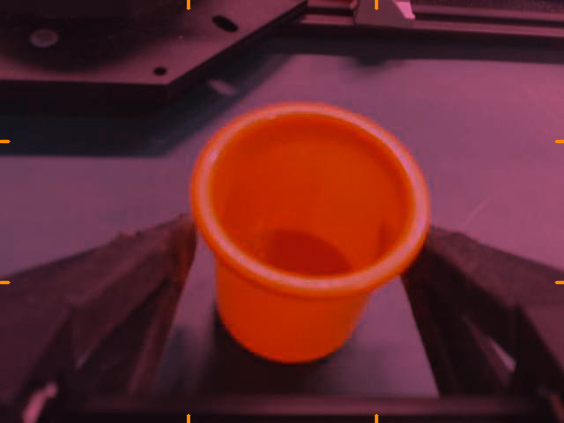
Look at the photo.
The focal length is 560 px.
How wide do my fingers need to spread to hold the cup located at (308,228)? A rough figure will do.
A gripper closing on the cup located at (308,228) needs an opening of about 55 mm.
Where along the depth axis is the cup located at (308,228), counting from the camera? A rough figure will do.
The z-distance from the camera to the cup located at (308,228) is 180 mm.
